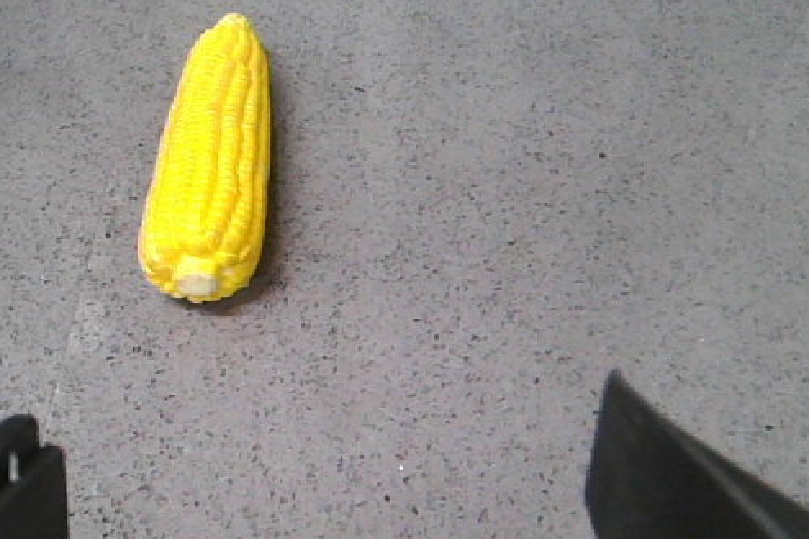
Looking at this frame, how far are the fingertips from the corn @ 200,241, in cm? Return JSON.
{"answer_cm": 20.1}
